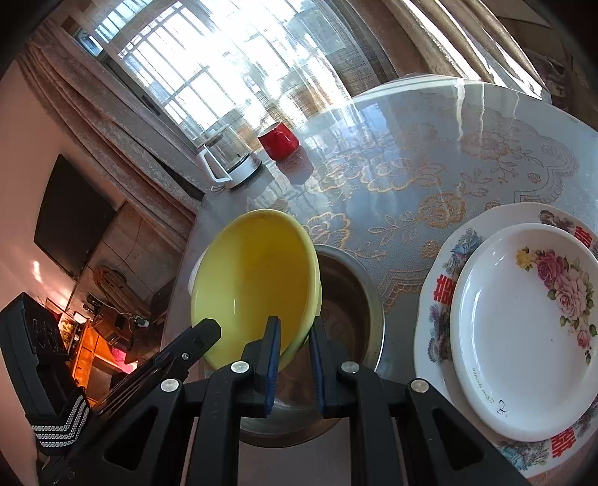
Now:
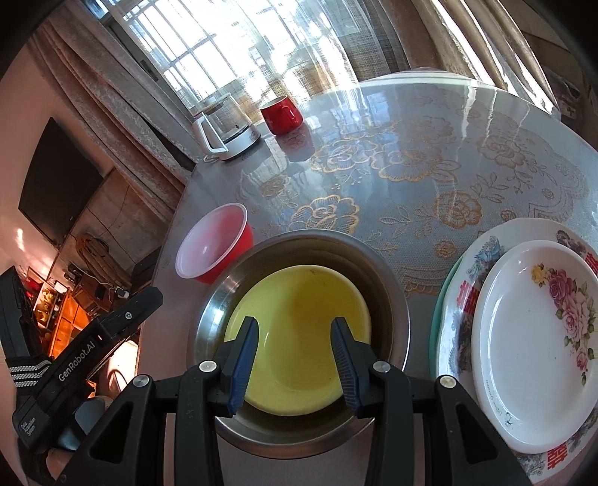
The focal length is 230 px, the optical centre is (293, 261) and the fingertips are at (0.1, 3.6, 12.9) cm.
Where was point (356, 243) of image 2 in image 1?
[340, 253]
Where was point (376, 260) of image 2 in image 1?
[356, 267]
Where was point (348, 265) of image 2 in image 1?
[335, 275]
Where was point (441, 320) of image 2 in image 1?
[418, 314]
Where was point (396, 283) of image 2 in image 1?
[374, 287]
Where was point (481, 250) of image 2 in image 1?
[457, 244]
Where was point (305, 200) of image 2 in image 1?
[303, 220]
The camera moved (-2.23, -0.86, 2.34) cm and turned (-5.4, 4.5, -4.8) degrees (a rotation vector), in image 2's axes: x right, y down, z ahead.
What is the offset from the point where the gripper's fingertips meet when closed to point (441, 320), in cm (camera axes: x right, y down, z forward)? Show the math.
Same point in image 1: (418, 314)
Lens distortion: too large to triangulate
Depth by eye: about 11.4 cm
Right of the camera: about 8.9 cm
Down from the camera: about 3.6 cm
From the fingertips = (right, down, depth) - fingertips = (8.9, 3.6, 11.4) - (0.1, 3.6, 12.9) = (8.8, 0.0, -1.5) cm
Is that point where the fingertips would close? no
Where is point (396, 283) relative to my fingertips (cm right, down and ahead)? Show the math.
Same point in image 1: (374, 287)
Lens distortion: too large to triangulate
Depth by eye: about 13.1 cm
Right of the camera: about 6.4 cm
Down from the camera: about 1.4 cm
From the fingertips = (right, down, depth) - fingertips = (6.4, 1.4, 13.1) - (0.1, 3.6, 12.9) = (6.3, -2.2, 0.2) cm
Is that point where the fingertips would close? no
